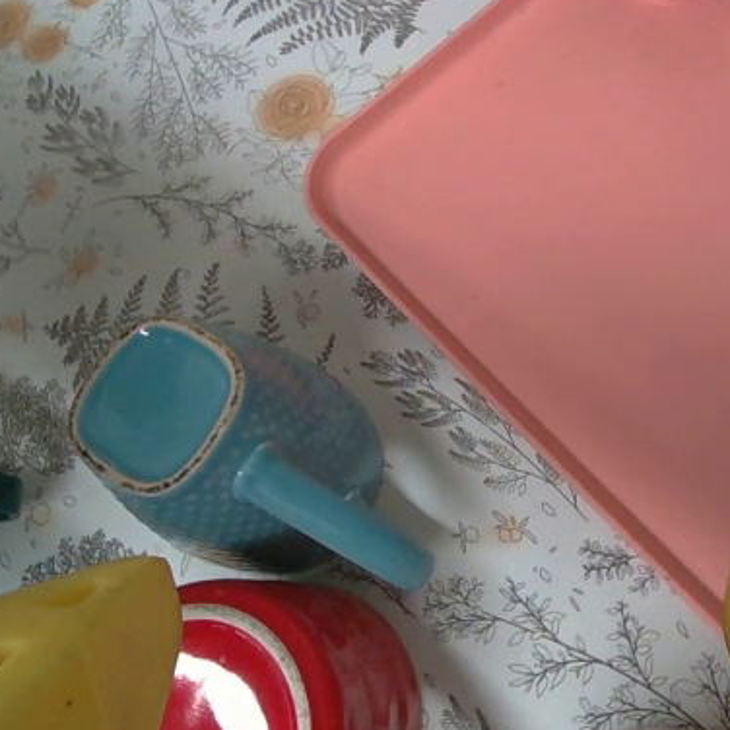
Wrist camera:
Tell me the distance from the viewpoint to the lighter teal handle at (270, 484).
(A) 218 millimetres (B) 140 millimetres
A

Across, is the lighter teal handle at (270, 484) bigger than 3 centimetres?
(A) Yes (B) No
B

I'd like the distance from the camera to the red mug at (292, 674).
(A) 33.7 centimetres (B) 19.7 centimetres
B

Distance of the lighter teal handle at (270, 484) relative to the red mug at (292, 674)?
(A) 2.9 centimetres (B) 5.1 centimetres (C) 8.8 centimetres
B

